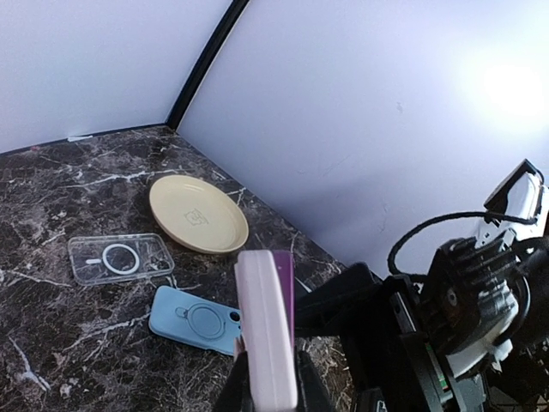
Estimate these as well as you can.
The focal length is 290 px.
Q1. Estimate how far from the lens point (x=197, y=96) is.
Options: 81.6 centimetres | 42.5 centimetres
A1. 81.6 centimetres

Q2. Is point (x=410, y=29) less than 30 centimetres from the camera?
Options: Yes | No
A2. No

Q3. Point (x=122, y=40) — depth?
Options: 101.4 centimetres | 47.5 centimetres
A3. 47.5 centimetres

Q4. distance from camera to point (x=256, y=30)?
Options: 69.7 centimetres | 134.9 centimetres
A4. 69.7 centimetres

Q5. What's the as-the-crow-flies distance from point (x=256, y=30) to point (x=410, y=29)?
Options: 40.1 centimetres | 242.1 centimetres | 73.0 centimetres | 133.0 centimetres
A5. 40.1 centimetres

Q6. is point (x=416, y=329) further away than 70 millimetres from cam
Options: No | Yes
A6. Yes

